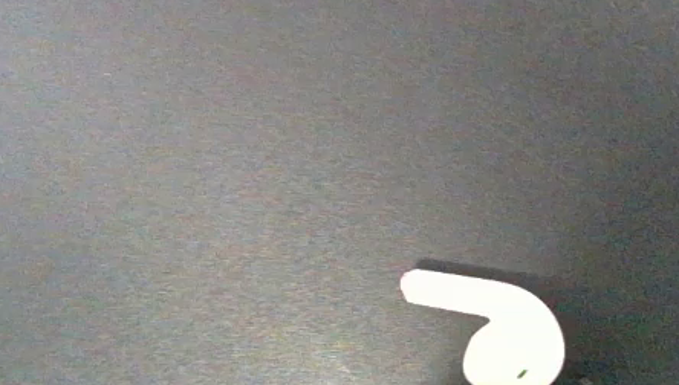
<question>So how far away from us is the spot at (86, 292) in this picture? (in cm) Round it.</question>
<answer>The camera is 16 centimeters from the spot at (86, 292).</answer>
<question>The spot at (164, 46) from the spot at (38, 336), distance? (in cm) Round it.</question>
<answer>Around 7 centimeters, point to point.</answer>
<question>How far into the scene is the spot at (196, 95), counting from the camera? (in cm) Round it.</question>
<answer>Its depth is about 15 centimeters.</answer>
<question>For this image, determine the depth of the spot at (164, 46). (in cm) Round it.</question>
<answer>15 centimeters.</answer>
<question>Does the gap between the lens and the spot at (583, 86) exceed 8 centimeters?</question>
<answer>Yes.</answer>
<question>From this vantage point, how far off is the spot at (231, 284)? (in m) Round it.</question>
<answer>The depth is 0.14 meters.</answer>
